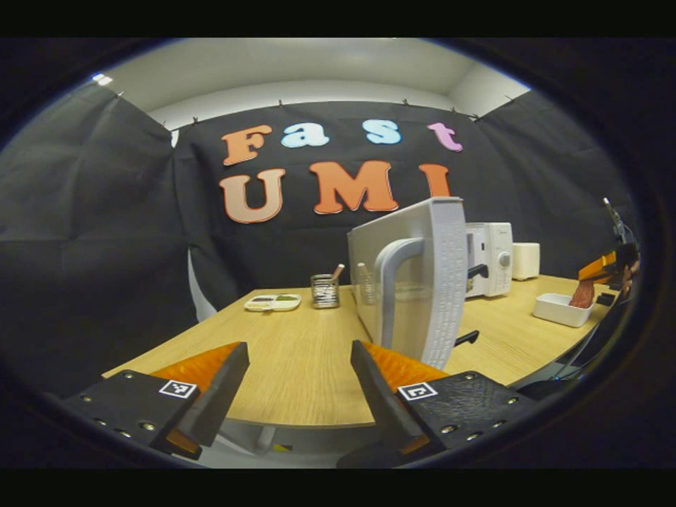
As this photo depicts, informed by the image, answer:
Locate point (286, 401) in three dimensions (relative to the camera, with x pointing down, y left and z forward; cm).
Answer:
(19.1, 4.9, 19.9)

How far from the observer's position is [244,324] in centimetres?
46.5

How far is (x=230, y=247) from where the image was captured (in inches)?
39.03

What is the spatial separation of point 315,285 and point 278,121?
1073 mm

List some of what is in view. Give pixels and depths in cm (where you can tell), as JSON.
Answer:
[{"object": "white tray", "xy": [558, 310]}, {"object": "food", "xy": [583, 292]}, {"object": "small divided dish", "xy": [273, 303], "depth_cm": 62.8}, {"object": "mesh utensil cup", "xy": [325, 290]}, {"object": "door", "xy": [435, 282], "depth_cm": 15.4}]

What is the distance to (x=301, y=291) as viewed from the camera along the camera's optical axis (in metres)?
0.844

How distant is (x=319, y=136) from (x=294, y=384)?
1188 mm

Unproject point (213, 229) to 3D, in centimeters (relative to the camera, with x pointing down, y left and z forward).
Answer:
(-14.6, 62.9, 101.0)

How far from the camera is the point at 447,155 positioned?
1.070m

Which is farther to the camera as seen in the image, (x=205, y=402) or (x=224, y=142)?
(x=224, y=142)

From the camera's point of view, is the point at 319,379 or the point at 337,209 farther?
the point at 337,209

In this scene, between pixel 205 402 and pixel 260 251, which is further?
pixel 260 251

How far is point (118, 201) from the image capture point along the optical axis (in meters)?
0.530

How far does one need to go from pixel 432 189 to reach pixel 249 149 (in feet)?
3.206

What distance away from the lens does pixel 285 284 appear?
3.360ft

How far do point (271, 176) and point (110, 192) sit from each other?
74.0 cm

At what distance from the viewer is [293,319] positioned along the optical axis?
0.520m

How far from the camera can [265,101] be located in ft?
3.965
